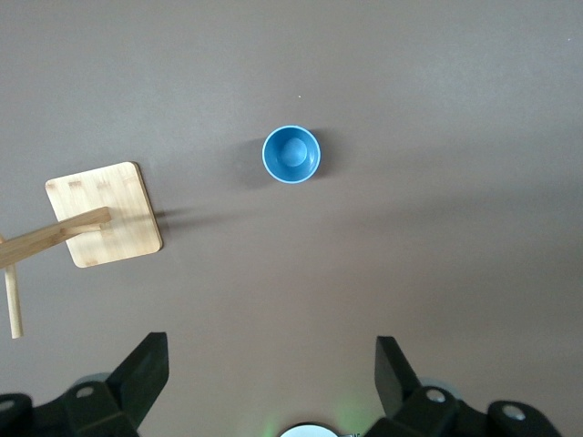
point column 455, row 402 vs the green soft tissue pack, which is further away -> not in view
distance camera the wooden stand
No need to be exact. -> approximately 23 inches
Distance of point column 34, row 308 from the lens? No need to be exact. -> approximately 26 inches
Distance from camera: which is greater, point column 419, row 39 or point column 275, row 274? -> point column 275, row 274
